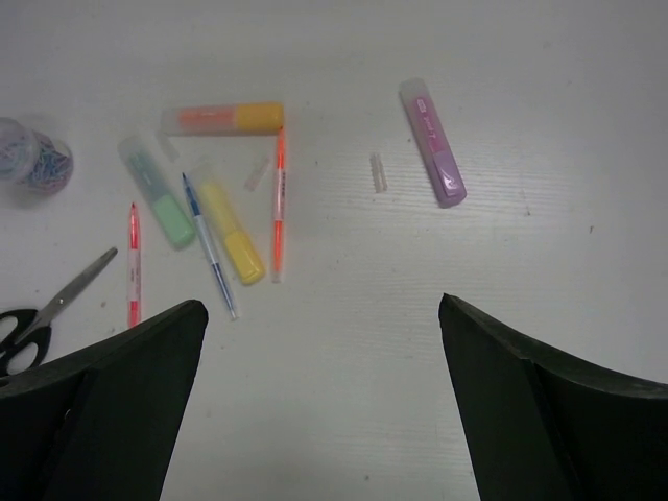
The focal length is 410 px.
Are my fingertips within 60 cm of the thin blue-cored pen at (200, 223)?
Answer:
Yes.
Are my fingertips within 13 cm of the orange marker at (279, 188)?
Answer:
No.
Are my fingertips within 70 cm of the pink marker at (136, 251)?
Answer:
Yes.
